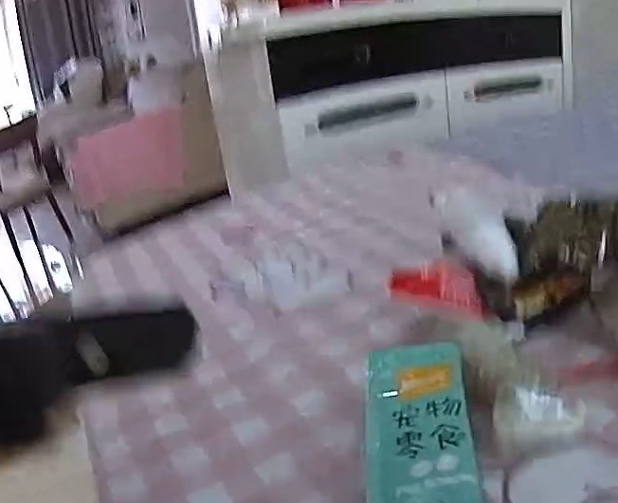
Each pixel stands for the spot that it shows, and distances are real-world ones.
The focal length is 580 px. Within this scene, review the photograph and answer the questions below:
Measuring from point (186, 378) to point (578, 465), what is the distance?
160mm

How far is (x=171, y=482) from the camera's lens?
18.3 centimetres

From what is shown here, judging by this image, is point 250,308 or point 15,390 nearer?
point 15,390

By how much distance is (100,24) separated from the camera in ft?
18.218

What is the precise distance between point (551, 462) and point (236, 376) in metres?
0.129

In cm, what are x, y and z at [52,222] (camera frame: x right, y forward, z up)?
(-161.1, 343.7, 25.7)

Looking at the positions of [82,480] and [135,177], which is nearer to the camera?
[82,480]

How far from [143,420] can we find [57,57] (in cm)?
625.5

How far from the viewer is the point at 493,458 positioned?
0.163 m

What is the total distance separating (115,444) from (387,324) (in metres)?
0.124

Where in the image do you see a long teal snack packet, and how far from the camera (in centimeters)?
(427, 442), 14.6 centimeters

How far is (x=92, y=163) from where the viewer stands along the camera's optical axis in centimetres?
269.2

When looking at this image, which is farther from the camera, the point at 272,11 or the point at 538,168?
the point at 272,11

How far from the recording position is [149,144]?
2799mm

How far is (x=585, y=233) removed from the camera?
8.50 inches

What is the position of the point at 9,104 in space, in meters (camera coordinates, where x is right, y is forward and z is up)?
(-3.098, 5.338, 1.652)

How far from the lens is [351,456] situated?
0.178m

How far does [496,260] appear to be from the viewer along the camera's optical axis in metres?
0.245
